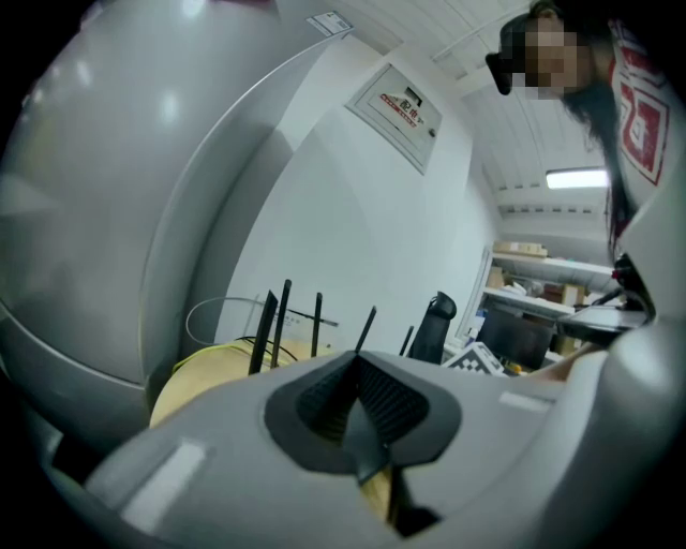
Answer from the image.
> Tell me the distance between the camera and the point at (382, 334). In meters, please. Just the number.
0.685
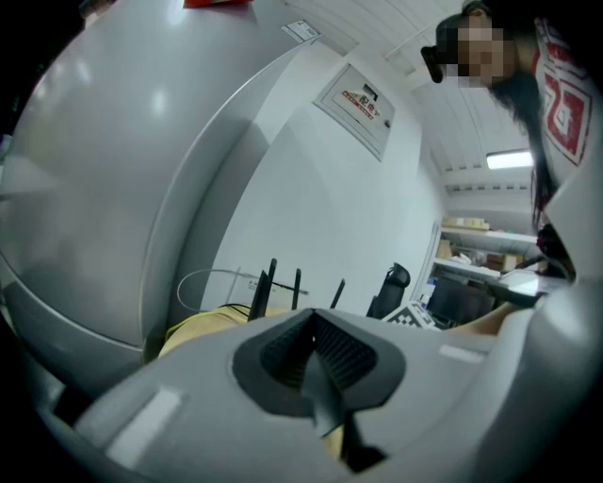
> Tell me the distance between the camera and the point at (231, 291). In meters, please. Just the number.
0.458
